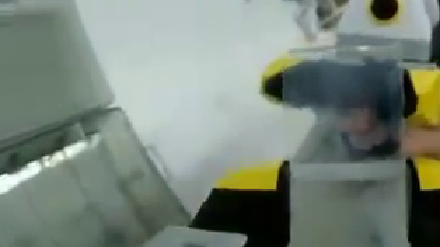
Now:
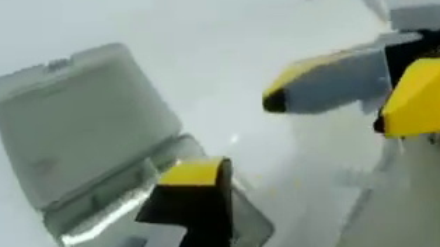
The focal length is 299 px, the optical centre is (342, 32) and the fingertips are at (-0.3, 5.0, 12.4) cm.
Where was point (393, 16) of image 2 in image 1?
[341, 39]
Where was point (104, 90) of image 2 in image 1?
[44, 39]
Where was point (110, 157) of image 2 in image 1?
[38, 115]
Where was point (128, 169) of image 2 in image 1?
[53, 131]
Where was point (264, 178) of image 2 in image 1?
[183, 169]
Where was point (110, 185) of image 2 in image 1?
[32, 145]
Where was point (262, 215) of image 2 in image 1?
[181, 204]
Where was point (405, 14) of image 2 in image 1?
[354, 40]
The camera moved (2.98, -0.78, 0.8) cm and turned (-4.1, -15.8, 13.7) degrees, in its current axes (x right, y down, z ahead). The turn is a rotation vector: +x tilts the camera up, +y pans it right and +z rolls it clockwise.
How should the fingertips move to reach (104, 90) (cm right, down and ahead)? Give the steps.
Same point in image 1: (44, 39)
Lens distortion: too large to triangulate
Depth by eye ≈ 20.9 cm
Right of the camera ≈ -22.3 cm
Down from the camera ≈ 5.4 cm
Offset = (right, down, depth) − fingertips = (-22.3, 5.4, 20.9) − (-0.3, 5.0, 12.4) = (-22.0, 0.4, 8.5) cm
If I closed now, would that point be between the fingertips? no
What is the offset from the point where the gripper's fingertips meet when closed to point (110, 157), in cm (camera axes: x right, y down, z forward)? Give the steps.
Same point in image 1: (38, 115)
Lens distortion: too large to triangulate
Depth by eye ≈ 17.1 cm
Right of the camera ≈ -19.0 cm
Down from the camera ≈ 10.2 cm
Offset = (right, down, depth) − fingertips = (-19.0, 10.2, 17.1) − (-0.3, 5.0, 12.4) = (-18.7, 5.2, 4.7) cm
If I closed now, would that point be between the fingertips? no
